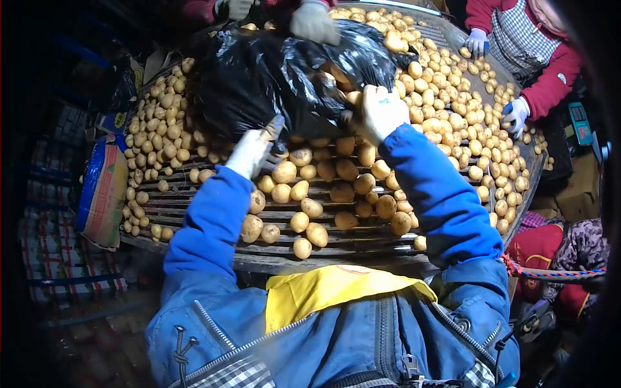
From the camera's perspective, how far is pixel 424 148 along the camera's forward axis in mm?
254

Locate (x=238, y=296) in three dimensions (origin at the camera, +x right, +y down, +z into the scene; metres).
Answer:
(-0.082, 0.112, 0.188)

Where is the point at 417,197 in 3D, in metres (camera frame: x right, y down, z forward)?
(0.156, 0.004, 0.269)

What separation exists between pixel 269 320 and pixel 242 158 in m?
0.264

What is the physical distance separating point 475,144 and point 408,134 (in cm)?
39.0

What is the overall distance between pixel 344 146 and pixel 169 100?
678 mm

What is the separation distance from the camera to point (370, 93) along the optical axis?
0.313m

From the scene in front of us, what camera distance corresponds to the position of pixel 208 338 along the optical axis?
0.119m

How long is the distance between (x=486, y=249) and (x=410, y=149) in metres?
0.187

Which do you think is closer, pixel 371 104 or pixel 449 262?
pixel 449 262

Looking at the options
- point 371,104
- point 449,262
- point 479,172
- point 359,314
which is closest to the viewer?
point 359,314

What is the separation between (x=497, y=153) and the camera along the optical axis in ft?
1.384

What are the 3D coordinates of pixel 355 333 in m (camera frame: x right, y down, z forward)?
(0.035, 0.115, 0.132)

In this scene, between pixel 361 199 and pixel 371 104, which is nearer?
pixel 371 104

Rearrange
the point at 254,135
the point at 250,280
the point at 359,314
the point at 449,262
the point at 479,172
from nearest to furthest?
the point at 359,314 → the point at 449,262 → the point at 254,135 → the point at 479,172 → the point at 250,280

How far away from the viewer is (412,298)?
17.5 centimetres

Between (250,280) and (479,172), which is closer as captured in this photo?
(479,172)

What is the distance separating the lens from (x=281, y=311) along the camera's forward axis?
19.0 centimetres

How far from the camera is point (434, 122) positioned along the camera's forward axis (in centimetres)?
45.0

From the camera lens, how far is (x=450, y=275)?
0.655 ft

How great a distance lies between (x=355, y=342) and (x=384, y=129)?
295 millimetres

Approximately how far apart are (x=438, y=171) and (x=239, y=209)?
0.317m

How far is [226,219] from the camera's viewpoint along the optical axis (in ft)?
0.971
